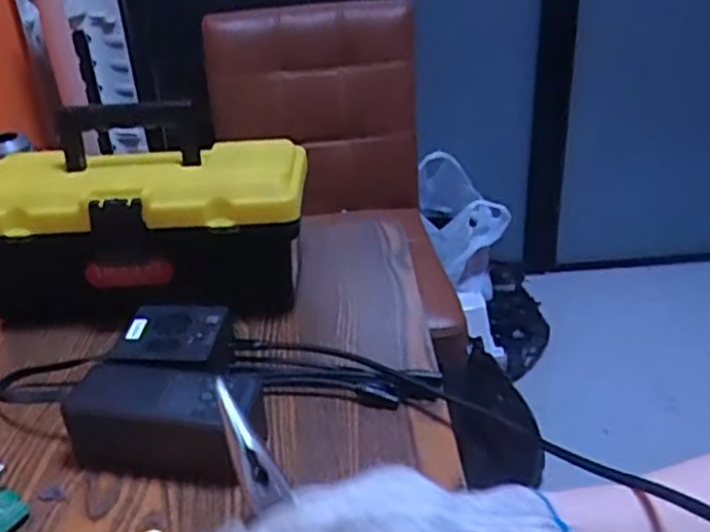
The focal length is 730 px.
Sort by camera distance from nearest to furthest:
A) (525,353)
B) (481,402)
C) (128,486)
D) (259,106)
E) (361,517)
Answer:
(361,517), (128,486), (481,402), (259,106), (525,353)

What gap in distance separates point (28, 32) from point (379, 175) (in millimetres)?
775

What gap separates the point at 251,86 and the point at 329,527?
3.989 ft

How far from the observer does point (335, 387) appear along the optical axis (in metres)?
0.553

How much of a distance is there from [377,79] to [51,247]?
77.0 cm

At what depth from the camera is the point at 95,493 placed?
0.477m

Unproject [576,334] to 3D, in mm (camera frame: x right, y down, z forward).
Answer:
(522, 162, 1734)

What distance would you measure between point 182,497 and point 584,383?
136.8 centimetres

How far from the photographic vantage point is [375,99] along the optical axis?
1.329 m

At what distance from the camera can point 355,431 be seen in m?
0.517

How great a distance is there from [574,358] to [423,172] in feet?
1.831

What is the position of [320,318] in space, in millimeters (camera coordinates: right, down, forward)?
(-31, 47, 646)

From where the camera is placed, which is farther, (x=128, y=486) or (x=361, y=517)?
(x=128, y=486)

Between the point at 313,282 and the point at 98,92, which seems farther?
the point at 98,92

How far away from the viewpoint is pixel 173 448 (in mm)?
478

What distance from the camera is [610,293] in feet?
6.053

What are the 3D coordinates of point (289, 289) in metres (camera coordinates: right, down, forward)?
(-0.058, 0.021, 0.645)

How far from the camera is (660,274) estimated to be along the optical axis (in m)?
1.879

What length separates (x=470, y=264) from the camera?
5.398 ft

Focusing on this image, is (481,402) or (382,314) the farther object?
(481,402)

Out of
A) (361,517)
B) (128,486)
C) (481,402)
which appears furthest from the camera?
(481,402)

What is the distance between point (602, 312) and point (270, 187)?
1.386m

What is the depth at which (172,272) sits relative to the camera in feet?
2.103
